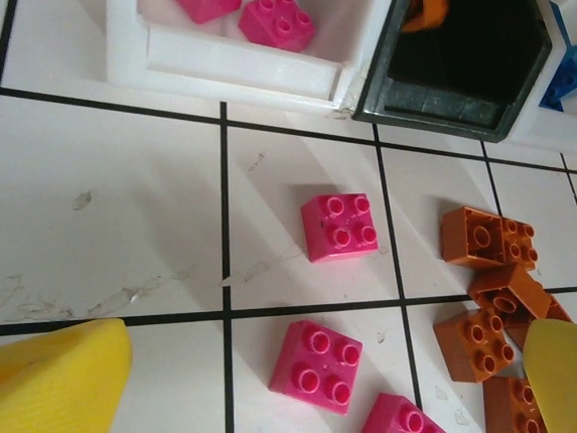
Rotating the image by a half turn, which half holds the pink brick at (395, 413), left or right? left
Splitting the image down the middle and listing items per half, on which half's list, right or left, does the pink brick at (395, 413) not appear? left
